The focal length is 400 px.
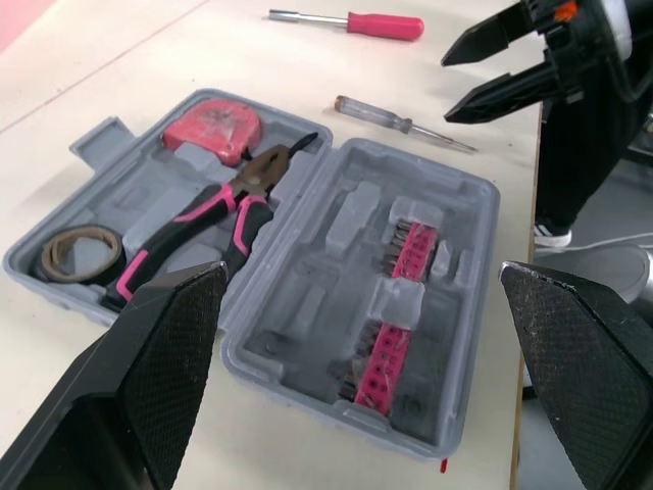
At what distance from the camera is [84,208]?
0.803ft

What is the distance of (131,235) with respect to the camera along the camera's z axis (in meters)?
0.238

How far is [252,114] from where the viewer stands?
12.10 inches

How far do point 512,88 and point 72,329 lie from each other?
31.5 cm

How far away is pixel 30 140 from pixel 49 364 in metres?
0.184

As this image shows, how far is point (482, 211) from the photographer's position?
0.285 metres

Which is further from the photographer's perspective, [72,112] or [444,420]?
[72,112]

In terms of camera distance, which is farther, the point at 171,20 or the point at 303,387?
the point at 171,20

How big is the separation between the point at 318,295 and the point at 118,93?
10.10 inches

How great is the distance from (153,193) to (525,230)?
0.267 meters

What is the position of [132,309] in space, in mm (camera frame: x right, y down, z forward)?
(-34, 11, 70)

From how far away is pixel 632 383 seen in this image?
6.0 centimetres

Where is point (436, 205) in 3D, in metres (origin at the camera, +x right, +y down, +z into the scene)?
(0.077, -0.028, 0.284)

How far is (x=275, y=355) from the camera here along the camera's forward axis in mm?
207

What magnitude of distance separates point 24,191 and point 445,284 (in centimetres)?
27.7

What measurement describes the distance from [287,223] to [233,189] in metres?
0.047

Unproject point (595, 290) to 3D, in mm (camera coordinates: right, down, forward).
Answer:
(51, 9, 76)

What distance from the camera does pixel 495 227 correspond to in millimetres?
274

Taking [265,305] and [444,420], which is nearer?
[444,420]

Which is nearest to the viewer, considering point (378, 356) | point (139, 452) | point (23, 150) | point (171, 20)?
point (139, 452)

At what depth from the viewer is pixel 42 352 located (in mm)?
199

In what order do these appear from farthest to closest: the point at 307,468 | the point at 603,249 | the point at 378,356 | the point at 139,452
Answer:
the point at 603,249
the point at 378,356
the point at 307,468
the point at 139,452

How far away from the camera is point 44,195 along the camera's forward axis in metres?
0.261
